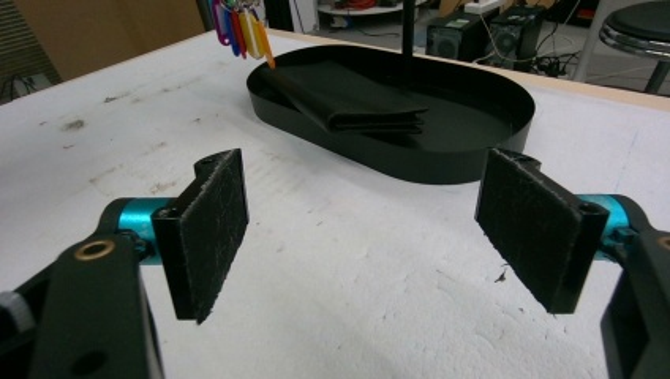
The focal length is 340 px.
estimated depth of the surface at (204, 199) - 3.3 inches.
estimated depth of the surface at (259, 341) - 7.0 inches.
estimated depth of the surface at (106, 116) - 16.2 inches.
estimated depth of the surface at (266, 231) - 9.4 inches.
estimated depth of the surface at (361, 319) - 7.1 inches.
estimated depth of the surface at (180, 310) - 3.1 inches.
